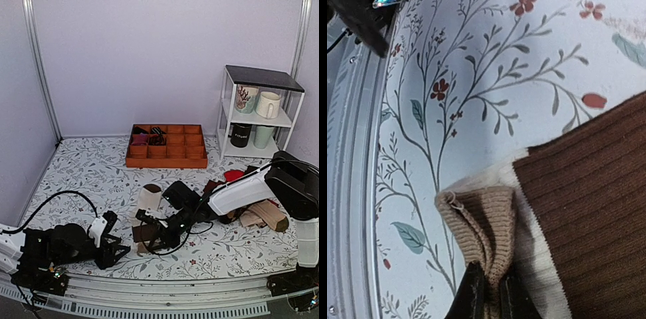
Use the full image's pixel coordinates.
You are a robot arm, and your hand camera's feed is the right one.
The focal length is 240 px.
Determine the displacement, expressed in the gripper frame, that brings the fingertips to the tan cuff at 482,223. 0.004 m left, 0.020 m up and 0.009 m forward
